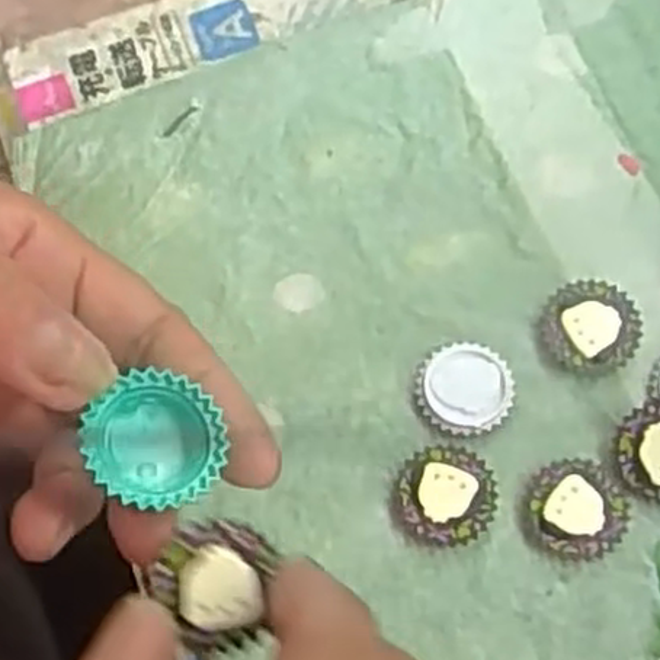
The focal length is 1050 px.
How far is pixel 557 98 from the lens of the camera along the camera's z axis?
34.3 centimetres

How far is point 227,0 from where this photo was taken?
358 millimetres

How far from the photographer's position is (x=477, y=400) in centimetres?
30.1

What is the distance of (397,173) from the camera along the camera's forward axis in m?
0.335

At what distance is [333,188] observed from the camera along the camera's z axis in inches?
13.13

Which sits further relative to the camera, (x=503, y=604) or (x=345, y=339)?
(x=345, y=339)

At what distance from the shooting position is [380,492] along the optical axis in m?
0.298

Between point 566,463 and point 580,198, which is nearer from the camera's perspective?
point 566,463

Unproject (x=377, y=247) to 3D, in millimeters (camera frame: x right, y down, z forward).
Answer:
(14, -25, 326)

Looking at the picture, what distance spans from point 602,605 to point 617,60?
0.572ft

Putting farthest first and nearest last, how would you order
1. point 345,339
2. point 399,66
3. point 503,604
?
point 399,66 > point 345,339 > point 503,604

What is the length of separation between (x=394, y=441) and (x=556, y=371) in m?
0.052

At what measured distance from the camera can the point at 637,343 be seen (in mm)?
310

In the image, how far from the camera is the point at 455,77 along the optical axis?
13.60 inches

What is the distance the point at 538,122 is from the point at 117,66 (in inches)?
5.39

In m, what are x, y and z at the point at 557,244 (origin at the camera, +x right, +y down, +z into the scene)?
(0.070, -0.026, 0.325)

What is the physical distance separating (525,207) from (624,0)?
0.081 meters

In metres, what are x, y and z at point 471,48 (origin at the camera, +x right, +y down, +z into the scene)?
(0.046, -0.091, 0.350)

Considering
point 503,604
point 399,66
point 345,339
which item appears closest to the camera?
point 503,604

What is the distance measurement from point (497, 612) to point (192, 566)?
4.21 inches

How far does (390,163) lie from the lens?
1.102 ft

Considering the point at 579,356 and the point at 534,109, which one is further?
the point at 534,109

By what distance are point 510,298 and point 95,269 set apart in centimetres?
12.5
